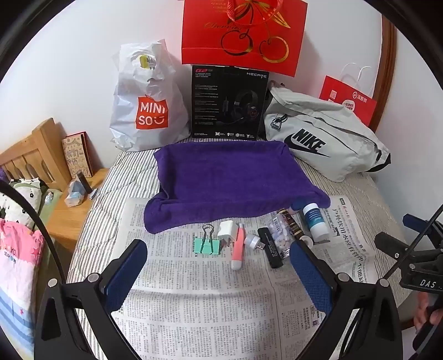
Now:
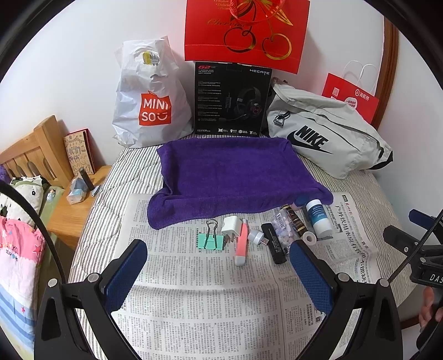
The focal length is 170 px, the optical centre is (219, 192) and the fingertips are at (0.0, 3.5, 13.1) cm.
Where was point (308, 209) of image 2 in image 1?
[305, 213]
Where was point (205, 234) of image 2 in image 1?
[201, 239]
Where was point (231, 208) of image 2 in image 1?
[227, 213]
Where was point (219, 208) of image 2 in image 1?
[215, 212]
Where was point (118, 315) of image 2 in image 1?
[115, 318]
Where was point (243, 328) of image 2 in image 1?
[239, 332]
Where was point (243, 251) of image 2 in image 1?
[240, 256]
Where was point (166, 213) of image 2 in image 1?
[163, 217]
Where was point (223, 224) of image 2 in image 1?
[220, 228]
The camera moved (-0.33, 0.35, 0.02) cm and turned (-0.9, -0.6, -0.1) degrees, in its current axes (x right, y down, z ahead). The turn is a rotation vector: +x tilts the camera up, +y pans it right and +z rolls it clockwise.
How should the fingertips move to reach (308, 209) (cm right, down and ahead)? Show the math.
Same point in image 1: (305, 213)
Lens distortion: too large to triangulate
Depth ≈ 31.3 cm
Right of the camera ≈ 18.4 cm
Down from the camera ≈ 3.5 cm
From the fingertips = (right, down, depth) - fingertips = (18.4, 3.5, 31.3) - (0.0, 3.5, 13.1) = (18.4, 0.0, 18.2) cm
Is that point where the fingertips would close? no
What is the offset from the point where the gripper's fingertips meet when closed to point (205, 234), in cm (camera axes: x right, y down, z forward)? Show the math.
Same point in image 1: (201, 239)
Lens distortion: small
With the camera's turn undone = (201, 239) rotated by (0.9, 0.6, 0.1) degrees = (203, 236)
Shift in x = 203 - 205 = -2 px, too small to triangulate
Depth ≈ 26.8 cm
Right of the camera ≈ -2.2 cm
Down from the camera ≈ 6.8 cm
From the fingertips = (right, down, depth) - fingertips = (-2.2, 6.8, 26.8) - (0.0, 3.5, 13.1) = (-2.2, 3.3, 13.7) cm
Is that point where the fingertips would close? no
